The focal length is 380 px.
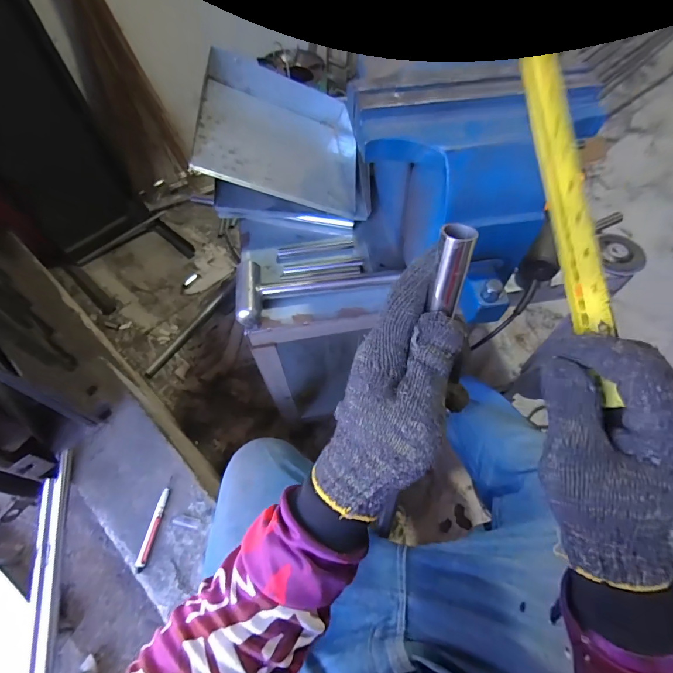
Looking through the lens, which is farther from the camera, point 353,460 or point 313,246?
point 313,246

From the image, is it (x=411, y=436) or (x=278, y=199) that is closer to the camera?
(x=411, y=436)

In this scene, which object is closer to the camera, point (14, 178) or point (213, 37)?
point (14, 178)

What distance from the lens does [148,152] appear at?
50.96 inches

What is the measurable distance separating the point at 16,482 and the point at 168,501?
247 millimetres

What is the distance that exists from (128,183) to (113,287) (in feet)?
1.23

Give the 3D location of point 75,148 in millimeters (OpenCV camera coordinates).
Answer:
(-784, -563, 1134)

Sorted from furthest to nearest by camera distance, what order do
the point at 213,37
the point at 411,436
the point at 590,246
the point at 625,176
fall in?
the point at 625,176, the point at 213,37, the point at 590,246, the point at 411,436

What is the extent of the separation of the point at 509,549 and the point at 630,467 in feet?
0.97

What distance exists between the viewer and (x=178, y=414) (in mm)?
1047

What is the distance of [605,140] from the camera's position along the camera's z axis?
1623mm

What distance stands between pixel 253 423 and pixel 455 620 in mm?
700

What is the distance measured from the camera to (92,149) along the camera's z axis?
3.831ft

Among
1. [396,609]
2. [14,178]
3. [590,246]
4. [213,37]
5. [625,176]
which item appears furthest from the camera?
[625,176]

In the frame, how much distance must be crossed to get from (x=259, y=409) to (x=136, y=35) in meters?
1.20

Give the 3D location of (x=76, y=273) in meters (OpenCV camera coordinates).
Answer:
(-0.865, -0.210, 1.259)

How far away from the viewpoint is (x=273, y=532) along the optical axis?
0.24 m

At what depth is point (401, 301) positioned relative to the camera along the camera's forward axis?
22.7 centimetres

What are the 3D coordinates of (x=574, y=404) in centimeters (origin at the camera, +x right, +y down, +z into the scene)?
(13.9, 3.9, 21.9)

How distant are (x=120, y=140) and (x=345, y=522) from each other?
141.5 centimetres

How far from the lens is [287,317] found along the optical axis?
560 mm

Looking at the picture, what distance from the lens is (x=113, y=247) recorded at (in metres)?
1.31

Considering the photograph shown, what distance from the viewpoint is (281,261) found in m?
0.61
